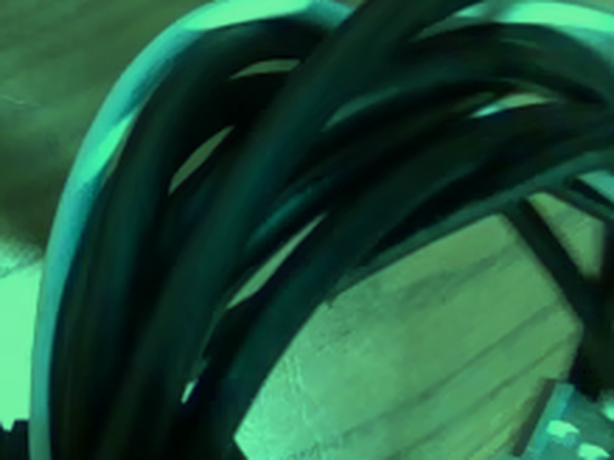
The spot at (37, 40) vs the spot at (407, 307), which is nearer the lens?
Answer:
the spot at (37, 40)
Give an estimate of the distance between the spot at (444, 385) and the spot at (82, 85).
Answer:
Straight line: 124 millimeters.
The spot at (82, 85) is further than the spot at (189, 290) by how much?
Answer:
About 111 millimeters further away.
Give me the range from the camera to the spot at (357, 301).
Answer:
Its depth is about 232 millimeters.
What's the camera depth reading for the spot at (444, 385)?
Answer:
Maybe 251 millimeters.
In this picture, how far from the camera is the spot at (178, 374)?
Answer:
It's 72 millimeters away.
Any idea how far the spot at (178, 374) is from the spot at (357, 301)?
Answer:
roughly 161 millimeters
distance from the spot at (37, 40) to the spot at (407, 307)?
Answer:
They're about 115 millimeters apart.
